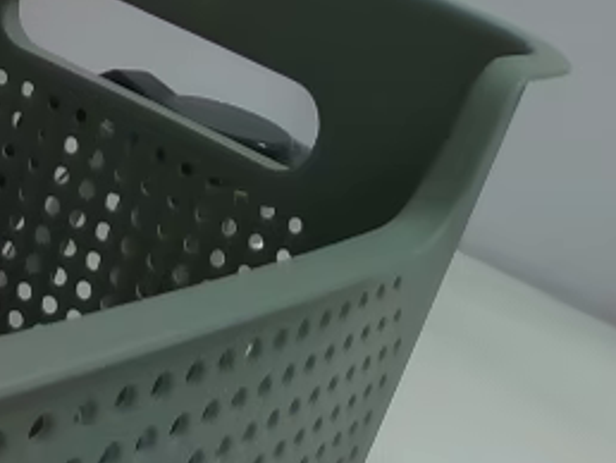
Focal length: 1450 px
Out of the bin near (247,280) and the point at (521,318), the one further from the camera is the point at (521,318).
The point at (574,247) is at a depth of 0.85 metres.
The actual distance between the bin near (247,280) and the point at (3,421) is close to 0.06 metres.
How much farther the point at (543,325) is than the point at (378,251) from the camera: 0.51 metres.
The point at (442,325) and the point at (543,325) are 0.08 metres apart.
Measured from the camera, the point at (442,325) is 0.74 metres away.
